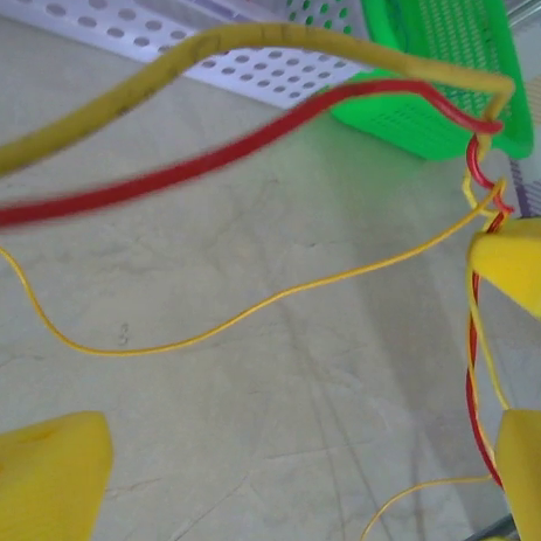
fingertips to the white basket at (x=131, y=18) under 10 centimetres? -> No
